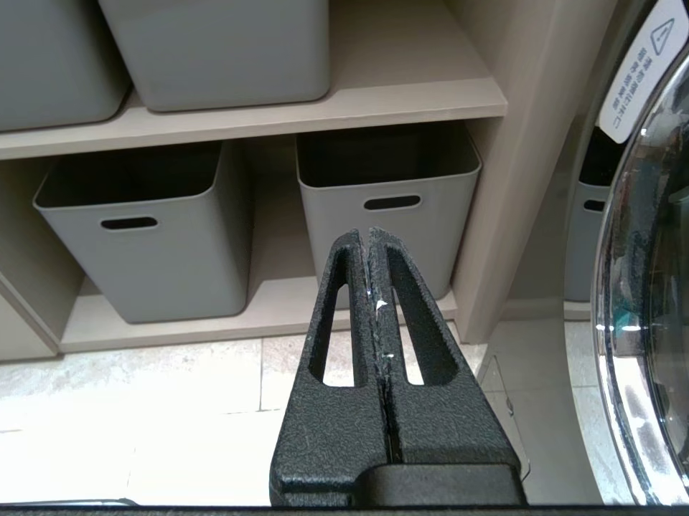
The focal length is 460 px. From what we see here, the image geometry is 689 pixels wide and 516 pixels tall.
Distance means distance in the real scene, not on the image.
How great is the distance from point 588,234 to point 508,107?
0.217 metres

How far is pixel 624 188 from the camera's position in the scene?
0.350m

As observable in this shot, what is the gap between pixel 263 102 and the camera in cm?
55.2

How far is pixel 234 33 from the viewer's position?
48.7 centimetres

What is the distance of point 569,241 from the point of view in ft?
1.443

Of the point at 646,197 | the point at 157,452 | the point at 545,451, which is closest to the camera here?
the point at 646,197

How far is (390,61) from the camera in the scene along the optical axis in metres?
0.633

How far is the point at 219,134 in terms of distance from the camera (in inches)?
21.47

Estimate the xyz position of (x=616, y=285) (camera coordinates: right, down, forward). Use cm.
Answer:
(21.8, 2.2, 38.1)

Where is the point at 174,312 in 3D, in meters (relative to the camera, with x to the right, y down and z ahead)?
(-0.303, 0.098, 0.816)

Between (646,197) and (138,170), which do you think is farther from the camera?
(138,170)

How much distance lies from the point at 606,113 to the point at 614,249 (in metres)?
0.105

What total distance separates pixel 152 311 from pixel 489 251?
57.1 centimetres

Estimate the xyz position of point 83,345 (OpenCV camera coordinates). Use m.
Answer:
(-0.475, 0.159, 0.826)

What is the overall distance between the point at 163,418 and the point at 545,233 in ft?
2.102

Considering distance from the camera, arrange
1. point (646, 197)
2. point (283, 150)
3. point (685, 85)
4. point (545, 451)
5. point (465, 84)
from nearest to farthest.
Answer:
point (685, 85)
point (646, 197)
point (545, 451)
point (465, 84)
point (283, 150)

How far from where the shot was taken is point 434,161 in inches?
33.00

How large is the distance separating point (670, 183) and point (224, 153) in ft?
1.829

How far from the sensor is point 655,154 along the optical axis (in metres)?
0.324

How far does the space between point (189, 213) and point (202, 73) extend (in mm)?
197

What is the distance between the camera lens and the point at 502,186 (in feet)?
1.949

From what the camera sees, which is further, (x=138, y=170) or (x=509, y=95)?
(x=138, y=170)
